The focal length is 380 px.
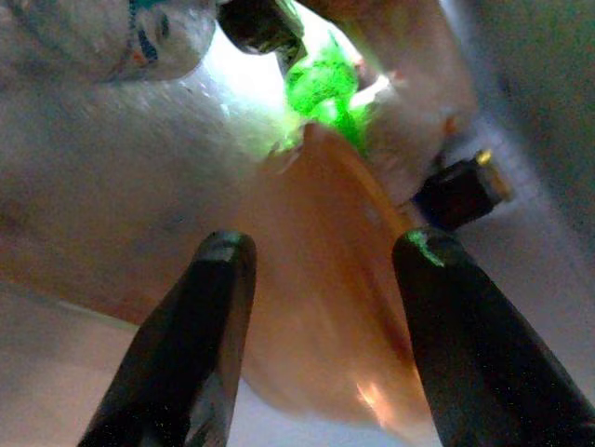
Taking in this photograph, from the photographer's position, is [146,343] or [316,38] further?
[316,38]

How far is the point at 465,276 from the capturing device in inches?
2.89

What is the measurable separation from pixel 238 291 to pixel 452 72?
0.844 ft

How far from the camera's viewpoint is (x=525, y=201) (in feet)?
1.297

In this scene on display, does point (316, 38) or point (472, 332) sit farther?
point (316, 38)

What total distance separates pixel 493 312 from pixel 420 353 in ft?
0.072

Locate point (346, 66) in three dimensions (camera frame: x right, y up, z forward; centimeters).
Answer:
(3.6, 12.0, 28.9)

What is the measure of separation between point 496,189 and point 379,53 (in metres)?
0.175

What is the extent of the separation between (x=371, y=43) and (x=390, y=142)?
72 mm

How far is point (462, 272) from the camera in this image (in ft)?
0.244

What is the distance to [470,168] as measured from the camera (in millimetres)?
361

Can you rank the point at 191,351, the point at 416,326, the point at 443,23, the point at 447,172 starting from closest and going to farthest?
the point at 191,351
the point at 416,326
the point at 443,23
the point at 447,172

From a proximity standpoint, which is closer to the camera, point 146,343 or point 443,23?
point 146,343

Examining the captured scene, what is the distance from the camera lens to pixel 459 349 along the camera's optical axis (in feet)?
0.215

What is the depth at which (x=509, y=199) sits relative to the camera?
0.357 meters

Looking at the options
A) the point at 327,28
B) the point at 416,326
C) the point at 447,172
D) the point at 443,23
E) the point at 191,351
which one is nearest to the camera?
the point at 191,351

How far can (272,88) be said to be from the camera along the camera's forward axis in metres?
0.300

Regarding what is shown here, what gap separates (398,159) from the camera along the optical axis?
29.0 centimetres

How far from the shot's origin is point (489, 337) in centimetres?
6.2

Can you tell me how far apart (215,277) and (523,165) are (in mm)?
404

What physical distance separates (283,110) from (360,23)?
0.085 m

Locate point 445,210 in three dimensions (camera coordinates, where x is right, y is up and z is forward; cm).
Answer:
(14.4, 1.2, 37.2)

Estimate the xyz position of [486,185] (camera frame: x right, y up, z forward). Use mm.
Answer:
(177, 35, 356)
